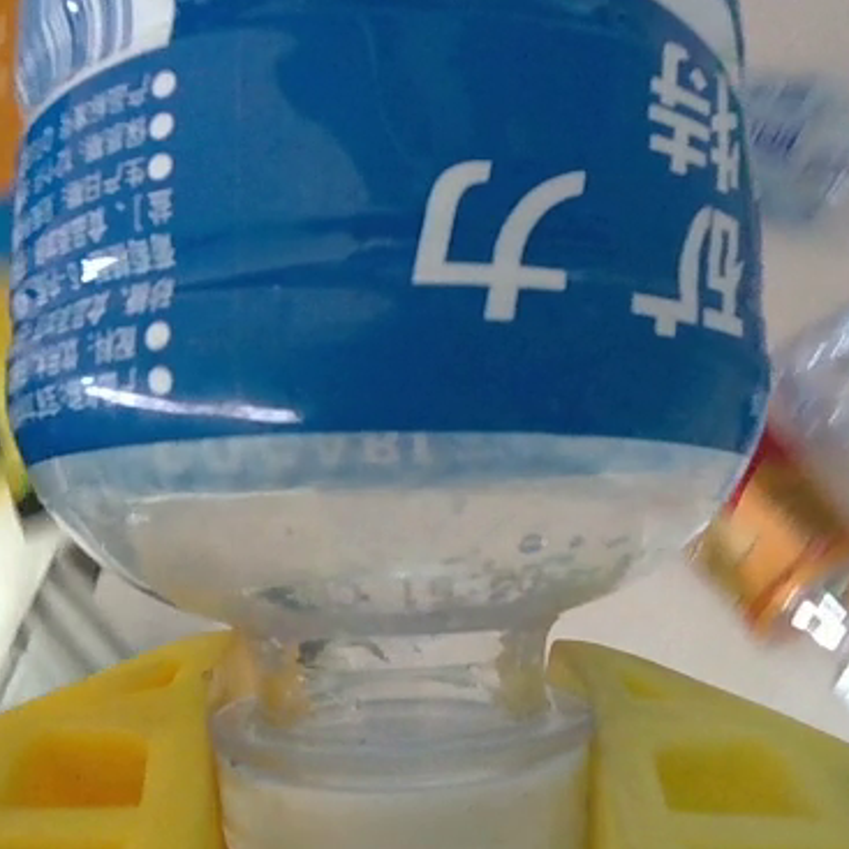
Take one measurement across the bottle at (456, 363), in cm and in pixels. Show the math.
True span ≈ 6.4 cm
Edges: (10, 363), (764, 363)
Apparent span = 764 − 10 = 754 px
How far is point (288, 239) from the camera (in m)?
0.061
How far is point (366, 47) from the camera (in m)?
0.062
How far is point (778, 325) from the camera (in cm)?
42.4
